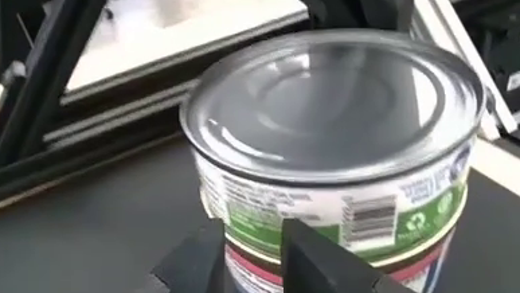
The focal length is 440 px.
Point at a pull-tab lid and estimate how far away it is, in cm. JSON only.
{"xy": [332, 108], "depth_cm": 11.4}
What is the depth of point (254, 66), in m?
0.134
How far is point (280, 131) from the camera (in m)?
0.111
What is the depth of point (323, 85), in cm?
12.2
